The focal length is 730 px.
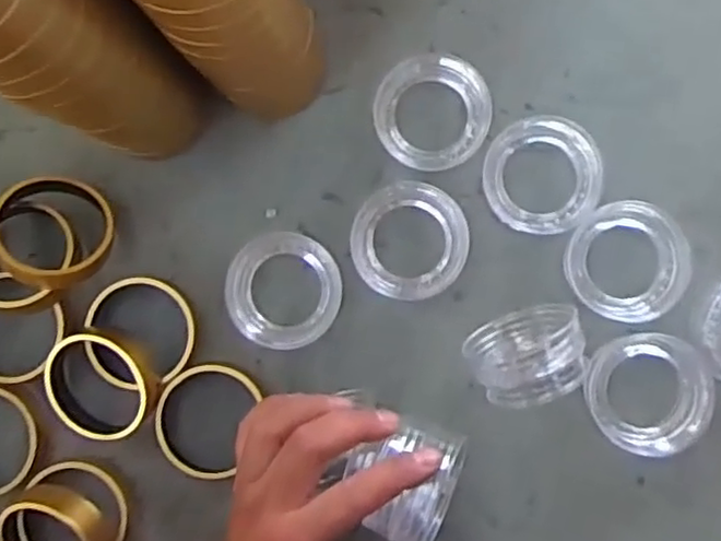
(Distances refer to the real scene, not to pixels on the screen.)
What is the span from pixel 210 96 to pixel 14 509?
28.1 cm

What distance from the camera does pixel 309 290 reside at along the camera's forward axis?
46.5cm

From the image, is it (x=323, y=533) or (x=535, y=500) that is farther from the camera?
(x=535, y=500)

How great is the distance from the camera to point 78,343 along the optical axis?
0.453 metres

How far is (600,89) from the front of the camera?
466 millimetres

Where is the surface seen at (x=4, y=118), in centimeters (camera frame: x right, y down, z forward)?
(-22.9, -9.8, 46.4)

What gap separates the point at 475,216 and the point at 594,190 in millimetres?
72

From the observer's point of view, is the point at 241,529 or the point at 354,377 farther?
the point at 354,377

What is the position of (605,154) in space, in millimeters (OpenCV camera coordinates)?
(154, -73, 461)

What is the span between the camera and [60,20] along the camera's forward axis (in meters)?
0.266

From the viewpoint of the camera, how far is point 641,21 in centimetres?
46.8

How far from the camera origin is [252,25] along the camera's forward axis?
1.041 feet

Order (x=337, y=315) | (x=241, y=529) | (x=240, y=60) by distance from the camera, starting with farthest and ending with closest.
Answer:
(x=337, y=315)
(x=241, y=529)
(x=240, y=60)

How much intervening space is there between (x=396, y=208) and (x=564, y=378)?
0.140 m

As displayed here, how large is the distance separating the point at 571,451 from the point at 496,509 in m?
0.059

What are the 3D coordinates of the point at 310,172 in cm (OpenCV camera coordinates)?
(-3.2, -6.3, 47.0)

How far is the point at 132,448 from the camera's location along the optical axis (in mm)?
467

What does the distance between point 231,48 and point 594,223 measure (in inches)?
9.48

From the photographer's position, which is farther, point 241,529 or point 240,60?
point 241,529

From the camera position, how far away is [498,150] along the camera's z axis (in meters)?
0.438

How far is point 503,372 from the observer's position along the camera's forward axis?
16.68 inches

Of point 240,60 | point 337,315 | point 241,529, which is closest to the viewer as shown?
point 240,60

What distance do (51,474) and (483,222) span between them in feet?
1.025
